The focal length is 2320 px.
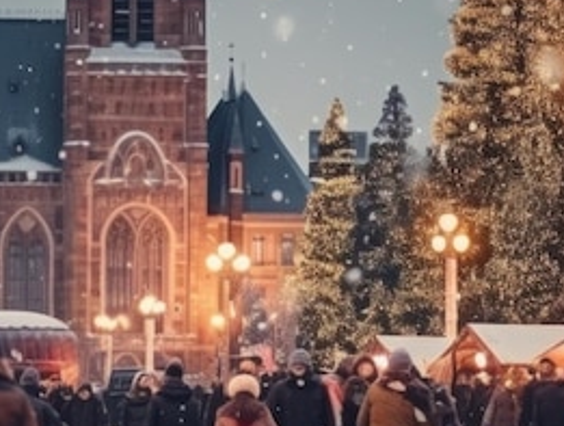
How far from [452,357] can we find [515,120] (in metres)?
23.6

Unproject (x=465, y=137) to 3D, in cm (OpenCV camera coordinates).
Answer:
(513, -211, 6534)

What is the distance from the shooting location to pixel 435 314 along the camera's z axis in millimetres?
72262

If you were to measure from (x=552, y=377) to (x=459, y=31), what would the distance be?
39.4 m

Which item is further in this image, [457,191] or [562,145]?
[457,191]

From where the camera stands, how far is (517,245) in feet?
174

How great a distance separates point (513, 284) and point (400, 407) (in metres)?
33.2

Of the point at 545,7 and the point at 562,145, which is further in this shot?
the point at 545,7

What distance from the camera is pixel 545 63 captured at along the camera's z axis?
5407 centimetres

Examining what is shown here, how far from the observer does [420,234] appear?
66270 millimetres

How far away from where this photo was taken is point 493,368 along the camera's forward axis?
134 ft

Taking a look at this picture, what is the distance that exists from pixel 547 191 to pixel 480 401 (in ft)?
48.9

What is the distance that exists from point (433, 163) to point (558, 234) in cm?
1490

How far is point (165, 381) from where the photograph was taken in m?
22.9

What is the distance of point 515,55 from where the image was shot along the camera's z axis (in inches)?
2563

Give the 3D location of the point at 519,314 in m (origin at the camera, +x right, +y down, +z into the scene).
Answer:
(5.43, 2.33, 53.41)

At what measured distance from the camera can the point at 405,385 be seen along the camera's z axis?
2072 centimetres

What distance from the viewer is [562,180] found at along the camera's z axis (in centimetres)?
5115

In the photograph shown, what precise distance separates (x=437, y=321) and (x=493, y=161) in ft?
27.4

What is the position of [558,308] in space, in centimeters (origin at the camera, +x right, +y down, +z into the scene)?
(616, 213, 5211)
